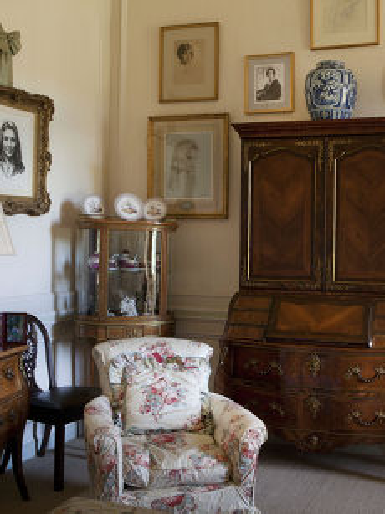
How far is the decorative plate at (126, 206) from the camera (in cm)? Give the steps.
Opposite edges: (113, 205), (142, 205)
Real size ≈ 19.2 cm
Size in pixels = 142 - 113 = 29 px
Focal length ≈ 650 px
Distance = focal length · real size / size in pixels = 650 · 19.2 / 29 = 430.3 cm
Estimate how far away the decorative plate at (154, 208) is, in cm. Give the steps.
Opposite edges: (143, 209), (167, 209)
Real size ≈ 16.9 cm
Size in pixels = 167 - 143 = 24 px
Distance = focal length · real size / size in pixels = 650 · 16.9 / 24 = 457.7 cm
